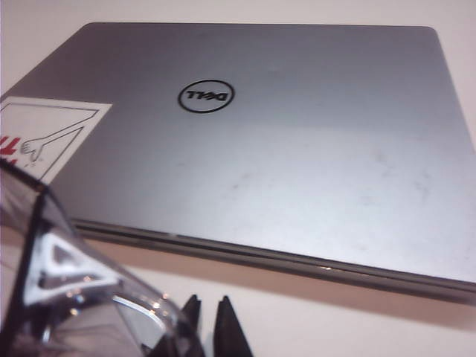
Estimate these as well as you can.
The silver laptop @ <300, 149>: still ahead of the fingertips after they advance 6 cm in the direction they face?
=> yes
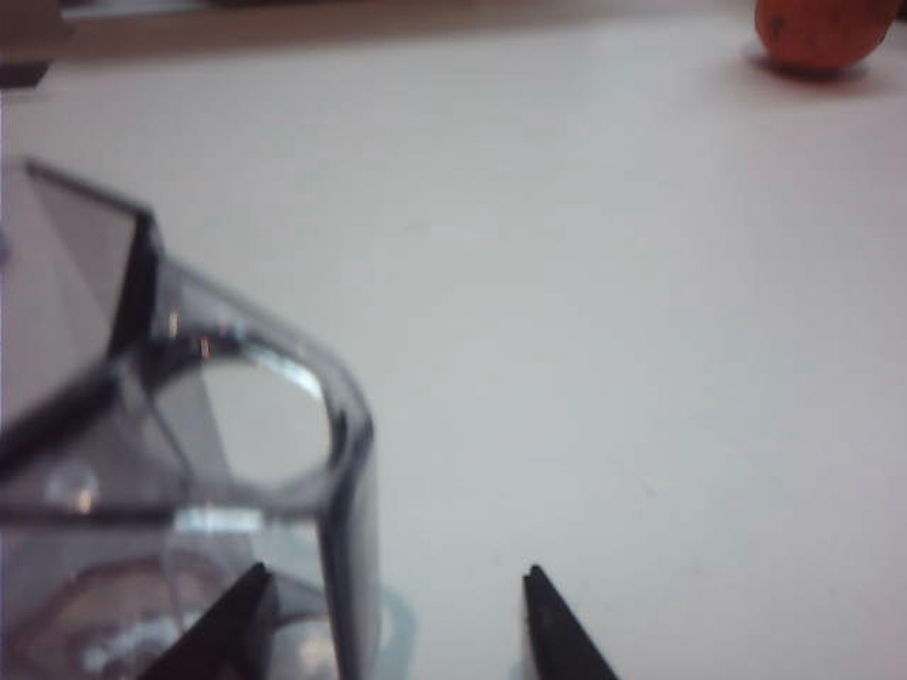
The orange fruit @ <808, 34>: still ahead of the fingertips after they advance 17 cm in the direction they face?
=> yes
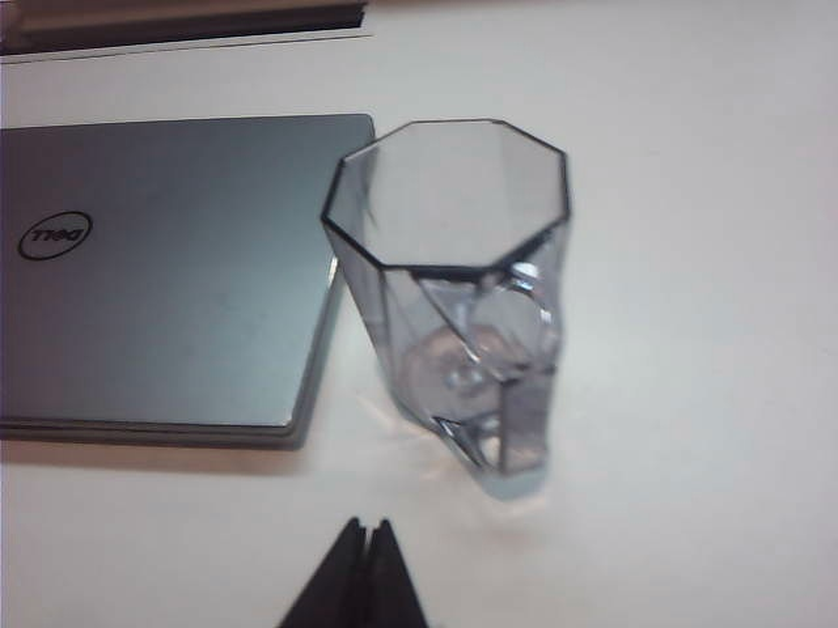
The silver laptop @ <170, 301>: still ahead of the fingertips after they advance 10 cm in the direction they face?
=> yes
